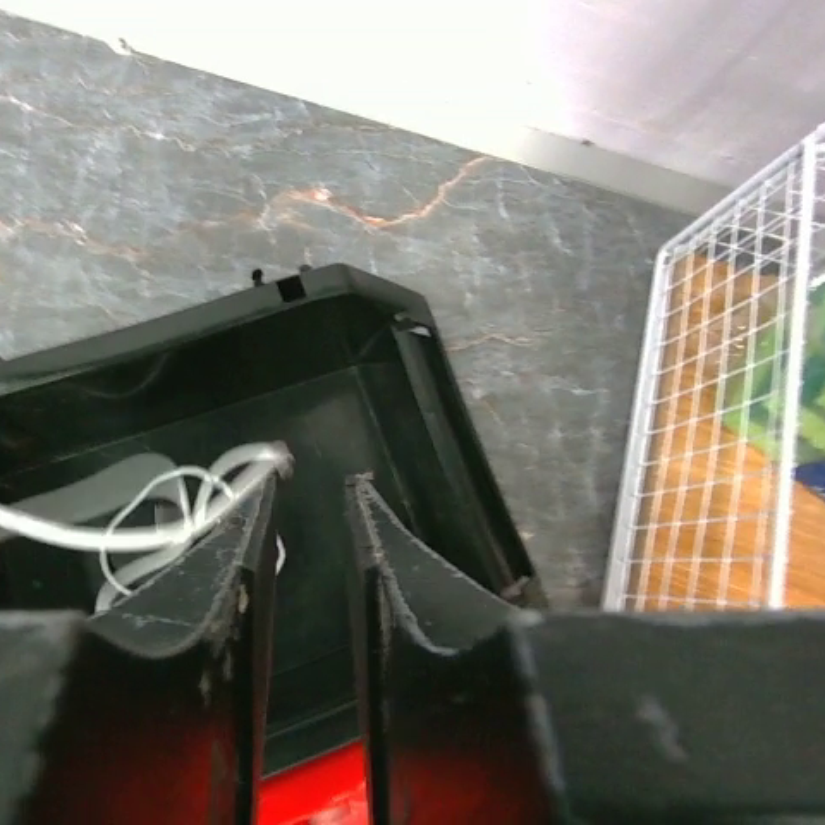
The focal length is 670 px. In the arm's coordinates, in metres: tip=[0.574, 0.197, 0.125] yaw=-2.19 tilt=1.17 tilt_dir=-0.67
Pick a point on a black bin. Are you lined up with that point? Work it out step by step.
Black bin: at (98, 353)
Spot straight below the gripper: (277, 541)
Error right in the image ≈ -0.053 m
Error up in the image ≈ 0.042 m
Image right, in the arm's axes = (cos(yaw), sin(yaw)) = (cos(-2.19), sin(-2.19)) = (-0.580, -0.814)
Image up, in the arm's axes = (-sin(yaw), cos(yaw)) = (0.814, -0.580)
Move = error right * image right + error up * image up = -0.053 * (-0.580, -0.814) + 0.042 * (0.814, -0.580) = (0.065, 0.019) m
Goal = tip + move = (0.574, 0.197) + (0.065, 0.019) = (0.639, 0.216) m
Distance to move = sqrt(0.065^2 + 0.019^2) = 0.068 m
Lined up (within 0.02 m)? 0.068 >= 0.02, so no
